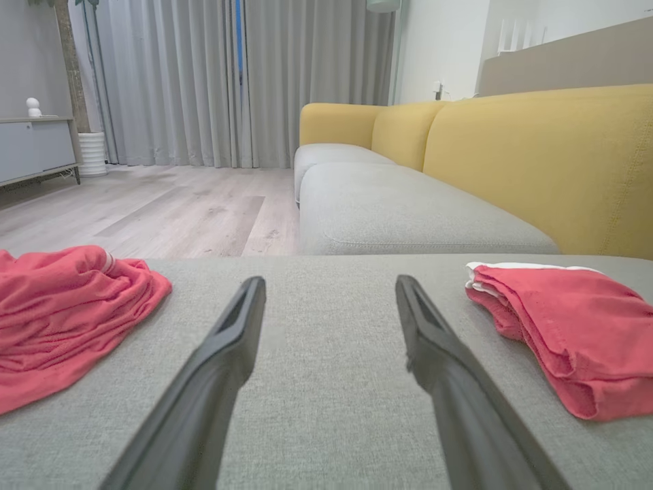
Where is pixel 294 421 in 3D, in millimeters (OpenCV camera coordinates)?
(-21, 118, 216)

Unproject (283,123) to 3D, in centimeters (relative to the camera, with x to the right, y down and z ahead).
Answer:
(-44.8, -128.8, 359.3)

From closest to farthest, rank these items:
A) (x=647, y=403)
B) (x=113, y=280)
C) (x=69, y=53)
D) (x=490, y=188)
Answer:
(x=647, y=403), (x=113, y=280), (x=490, y=188), (x=69, y=53)

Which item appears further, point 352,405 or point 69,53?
point 69,53

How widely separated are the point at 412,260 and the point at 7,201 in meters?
2.652

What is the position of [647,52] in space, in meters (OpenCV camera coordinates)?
(0.889, -0.534, 0.884)

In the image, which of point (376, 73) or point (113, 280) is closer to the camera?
point (113, 280)

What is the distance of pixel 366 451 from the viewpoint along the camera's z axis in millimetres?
199

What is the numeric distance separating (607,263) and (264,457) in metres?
0.589

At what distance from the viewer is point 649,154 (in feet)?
2.049

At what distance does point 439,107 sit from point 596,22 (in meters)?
0.687

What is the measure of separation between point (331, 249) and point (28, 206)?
224.6 cm

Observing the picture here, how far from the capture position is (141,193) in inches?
94.16

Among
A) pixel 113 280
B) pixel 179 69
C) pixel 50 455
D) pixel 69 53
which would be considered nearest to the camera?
pixel 50 455

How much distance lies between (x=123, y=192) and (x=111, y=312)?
252.2cm

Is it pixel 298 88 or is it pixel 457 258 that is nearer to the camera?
pixel 457 258

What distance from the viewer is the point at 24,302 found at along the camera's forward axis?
239mm

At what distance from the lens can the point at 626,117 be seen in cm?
65.8

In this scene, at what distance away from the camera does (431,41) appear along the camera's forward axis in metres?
2.421

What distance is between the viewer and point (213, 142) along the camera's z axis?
3566 millimetres

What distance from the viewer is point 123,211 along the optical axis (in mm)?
1954

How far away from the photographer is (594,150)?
71.2 centimetres

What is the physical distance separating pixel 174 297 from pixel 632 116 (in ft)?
2.918
